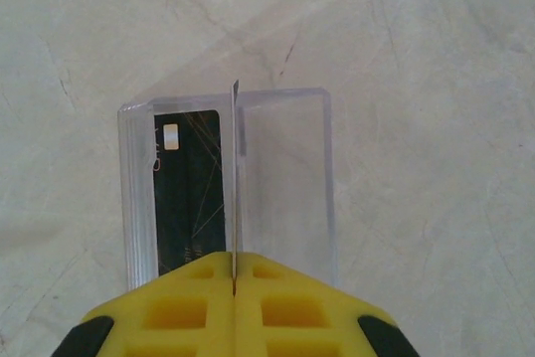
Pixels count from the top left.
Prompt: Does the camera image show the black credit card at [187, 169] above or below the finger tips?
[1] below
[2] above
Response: 2

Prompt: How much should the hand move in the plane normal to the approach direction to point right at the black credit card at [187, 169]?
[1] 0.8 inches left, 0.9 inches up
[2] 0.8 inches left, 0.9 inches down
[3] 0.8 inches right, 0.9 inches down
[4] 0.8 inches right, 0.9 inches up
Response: 2

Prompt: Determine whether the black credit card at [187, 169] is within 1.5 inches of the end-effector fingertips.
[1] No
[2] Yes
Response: 1

